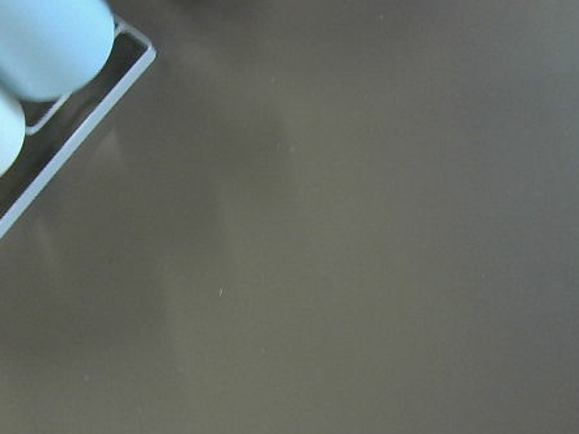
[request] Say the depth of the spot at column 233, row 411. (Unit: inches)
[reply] 15.5 inches
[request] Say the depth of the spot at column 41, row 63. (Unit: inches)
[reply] 12.7 inches
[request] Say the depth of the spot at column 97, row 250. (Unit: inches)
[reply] 16.2 inches
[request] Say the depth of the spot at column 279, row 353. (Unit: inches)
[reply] 15.7 inches
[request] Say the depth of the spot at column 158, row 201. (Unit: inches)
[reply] 16.4 inches
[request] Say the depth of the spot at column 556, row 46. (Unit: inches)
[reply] 17.0 inches
